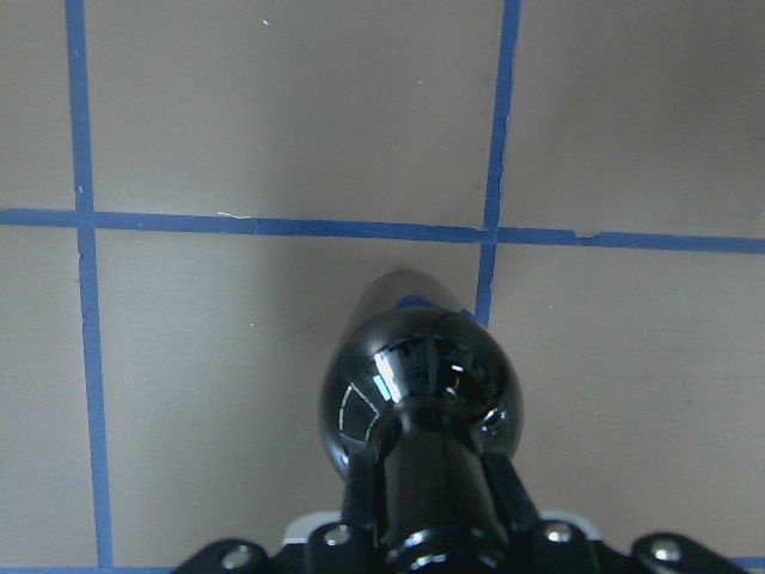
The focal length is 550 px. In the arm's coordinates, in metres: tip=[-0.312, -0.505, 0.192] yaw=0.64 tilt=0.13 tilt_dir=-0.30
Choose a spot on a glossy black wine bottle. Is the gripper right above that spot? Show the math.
Glossy black wine bottle: pixel (420, 384)
Where the gripper would land: (382, 316)
Offset right in the picture ≈ 0.000 m
Offset up in the picture ≈ 0.022 m, ignoring height (the point only appears below the landing spot because of the viewpoint)
Picture right, in the arm's axes = (cos(yaw), sin(yaw)) = (cos(0.64), sin(0.64)) = (0.802, 0.597)
Picture up, in the arm's axes = (-sin(yaw), cos(yaw)) = (-0.597, 0.802)
Move = offset right × picture right + offset up × picture up = 0.000 × (0.802, 0.597) + 0.022 × (-0.597, 0.802) = (-0.013, 0.018) m
Goal = tip + move = (-0.312, -0.505) + (-0.013, 0.018) = (-0.325, -0.487) m
Distance to move = √((-0.013)² + 0.018²) = 0.022 m
Lined up (within 0.02 m)? 0.022 ≥ 0.02, so no
